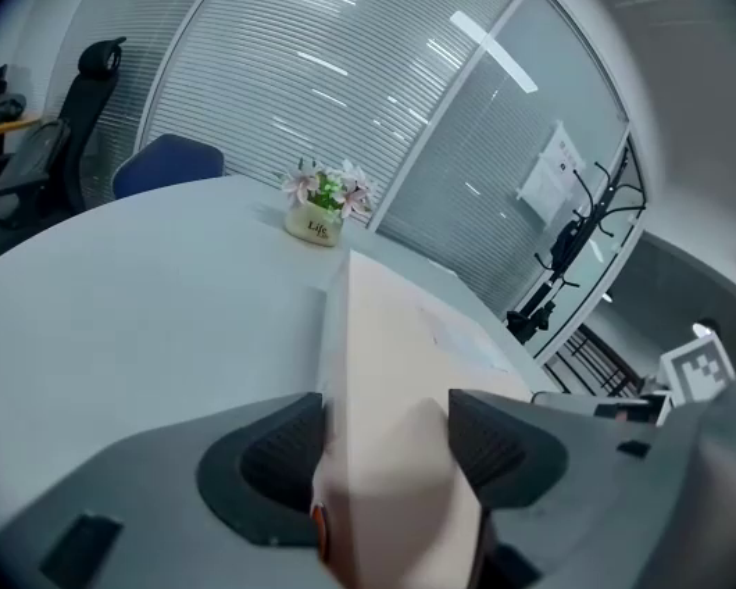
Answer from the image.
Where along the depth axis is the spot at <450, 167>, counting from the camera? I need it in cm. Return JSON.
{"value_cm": 70.5}
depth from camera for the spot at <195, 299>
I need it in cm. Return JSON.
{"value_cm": 17.0}
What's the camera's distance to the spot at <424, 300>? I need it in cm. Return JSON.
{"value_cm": 16.7}
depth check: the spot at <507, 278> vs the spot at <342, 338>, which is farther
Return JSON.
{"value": "spot at <507, 278>"}
